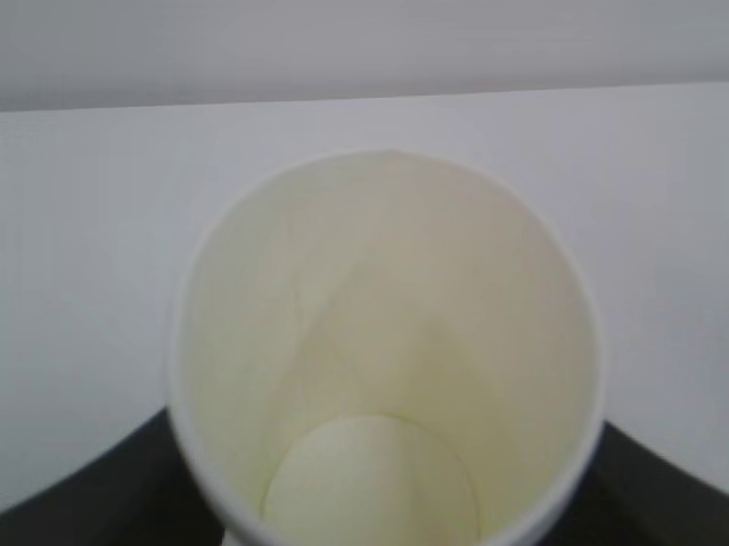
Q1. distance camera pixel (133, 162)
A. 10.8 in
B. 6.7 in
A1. A

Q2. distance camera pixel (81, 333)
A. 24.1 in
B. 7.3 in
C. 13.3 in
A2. B

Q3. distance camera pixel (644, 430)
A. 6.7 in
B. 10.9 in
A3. A

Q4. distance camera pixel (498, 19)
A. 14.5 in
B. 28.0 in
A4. A

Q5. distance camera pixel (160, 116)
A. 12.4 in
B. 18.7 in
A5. A

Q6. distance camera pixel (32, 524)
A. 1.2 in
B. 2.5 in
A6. B

